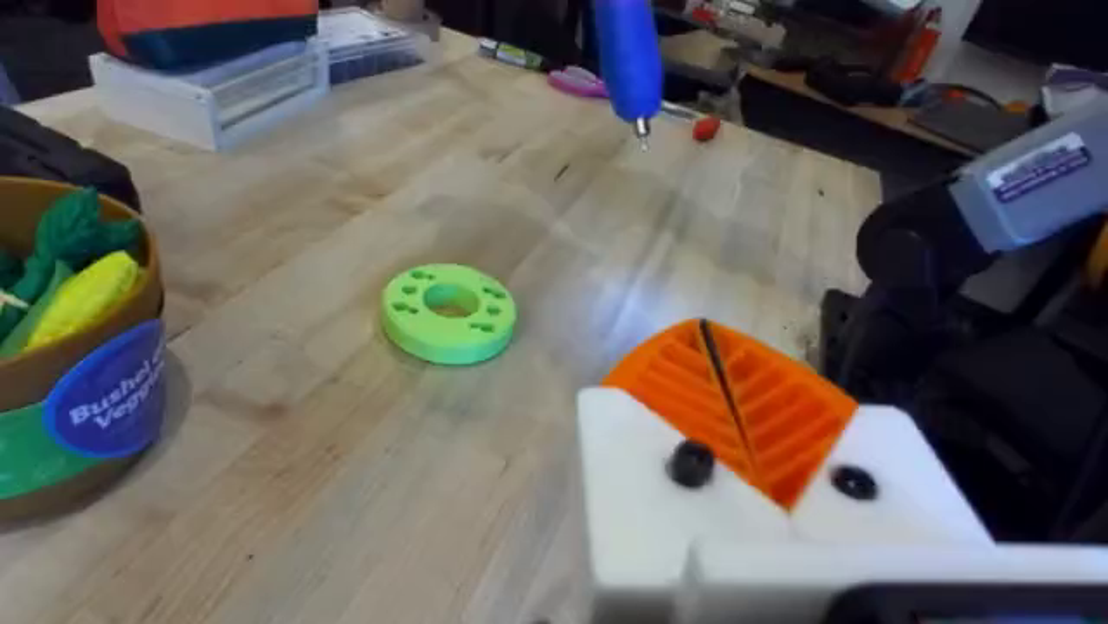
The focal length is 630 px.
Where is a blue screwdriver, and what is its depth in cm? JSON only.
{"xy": [641, 103], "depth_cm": 44.3}
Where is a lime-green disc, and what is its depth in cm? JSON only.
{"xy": [447, 305], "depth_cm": 43.6}
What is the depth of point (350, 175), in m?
0.561
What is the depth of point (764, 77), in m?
1.750
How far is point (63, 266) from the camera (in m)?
0.251
